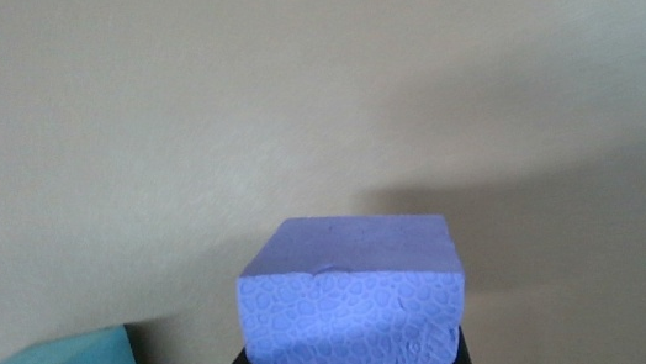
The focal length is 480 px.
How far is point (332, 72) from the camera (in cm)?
24.8
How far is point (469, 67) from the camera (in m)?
0.245
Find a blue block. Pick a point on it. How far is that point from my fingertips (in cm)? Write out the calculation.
Where the fingertips would meet: at (359, 361), depth ≈ 16.4 cm
Blue block: at (351, 299), depth ≈ 12.1 cm
Ahead = object depth - fingertip depth = 12.1 - 16.4 = -4.3 cm
Right of the fingertips ≈ 0.1 cm
Down from the fingertips ≈ -3.2 cm
Distance = sqrt(ahead^2 + right^2 + down^2) = sqrt((-4.3)^2 + 0.1^2 + (-3.2)^2) = 5.4 cm
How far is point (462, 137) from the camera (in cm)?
24.8
